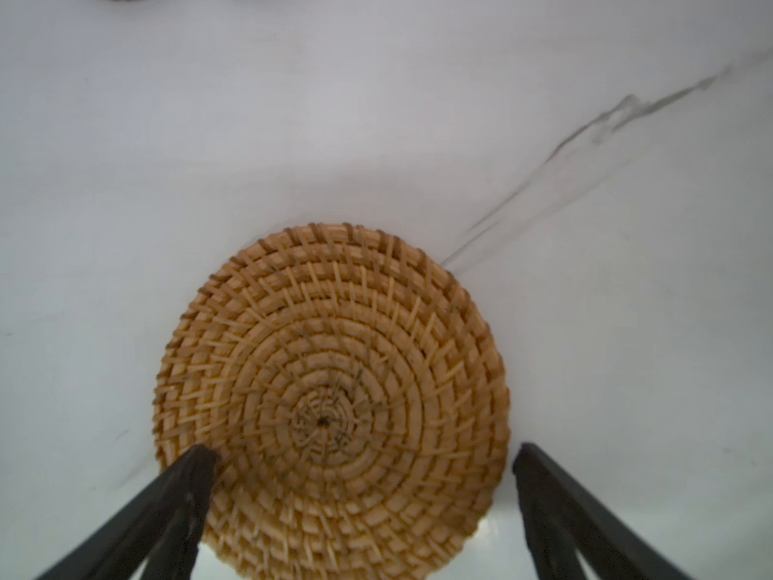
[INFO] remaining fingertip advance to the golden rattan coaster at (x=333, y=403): 7 mm.
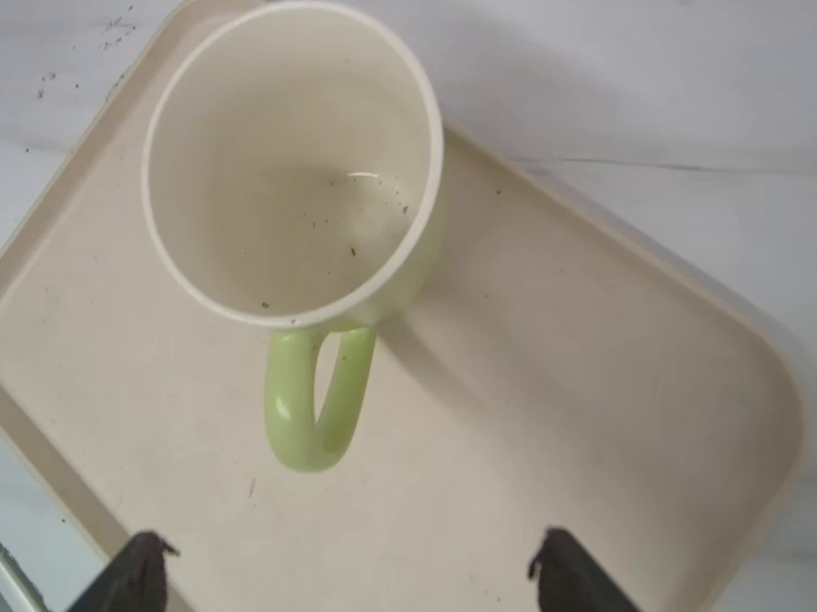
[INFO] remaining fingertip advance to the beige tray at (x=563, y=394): 107 mm.
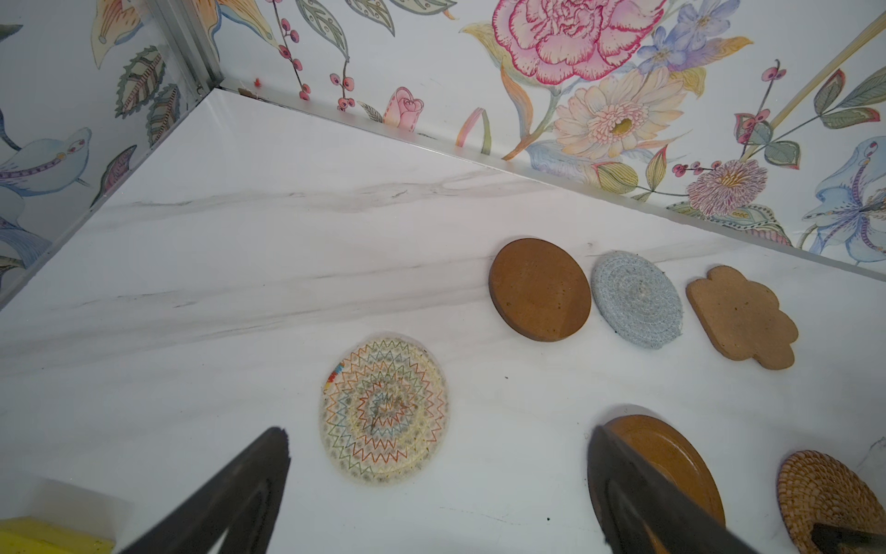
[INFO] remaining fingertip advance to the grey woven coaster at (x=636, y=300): 224 mm.
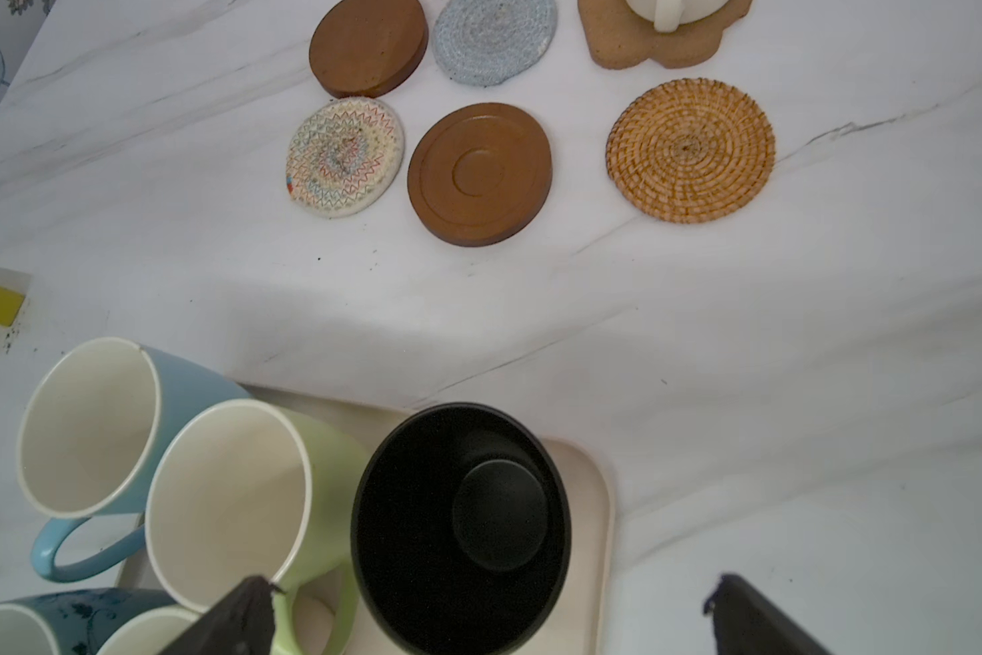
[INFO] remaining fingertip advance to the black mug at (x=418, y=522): 106 mm.
